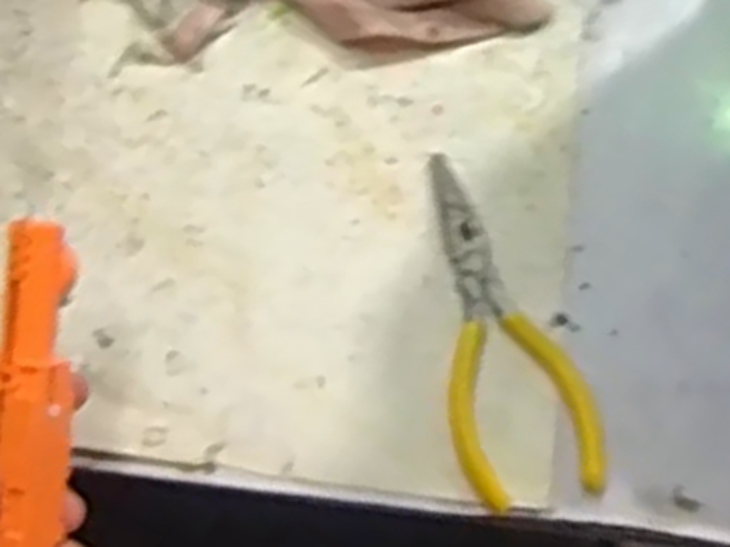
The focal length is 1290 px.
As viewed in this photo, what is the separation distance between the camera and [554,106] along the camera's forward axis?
491 mm

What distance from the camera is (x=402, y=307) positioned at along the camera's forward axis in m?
0.46

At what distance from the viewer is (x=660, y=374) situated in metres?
0.46

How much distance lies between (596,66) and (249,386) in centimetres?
18.2

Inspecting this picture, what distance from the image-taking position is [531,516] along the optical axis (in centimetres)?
43.7

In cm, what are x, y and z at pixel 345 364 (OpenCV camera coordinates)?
(-0.7, 3.2, 45.3)

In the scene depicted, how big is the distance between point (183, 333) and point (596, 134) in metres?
0.17

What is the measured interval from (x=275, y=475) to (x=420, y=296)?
83 mm

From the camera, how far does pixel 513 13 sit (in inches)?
19.46

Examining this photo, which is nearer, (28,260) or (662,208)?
(28,260)

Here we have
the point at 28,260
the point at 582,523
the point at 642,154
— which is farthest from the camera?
the point at 642,154

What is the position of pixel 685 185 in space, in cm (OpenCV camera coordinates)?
(11.7, -3.2, 48.3)

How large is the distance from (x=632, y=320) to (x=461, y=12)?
0.13 m

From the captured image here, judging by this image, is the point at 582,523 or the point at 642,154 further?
the point at 642,154

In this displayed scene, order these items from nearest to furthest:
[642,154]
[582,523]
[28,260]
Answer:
[28,260] < [582,523] < [642,154]

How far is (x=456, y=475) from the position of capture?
439 millimetres

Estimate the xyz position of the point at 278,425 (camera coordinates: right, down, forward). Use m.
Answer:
(-0.030, 0.052, 0.441)

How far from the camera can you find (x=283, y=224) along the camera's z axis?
0.47 m

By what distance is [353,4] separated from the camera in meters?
0.48

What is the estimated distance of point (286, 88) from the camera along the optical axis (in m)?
0.49

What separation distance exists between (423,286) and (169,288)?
91 mm

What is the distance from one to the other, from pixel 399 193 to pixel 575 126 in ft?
0.24
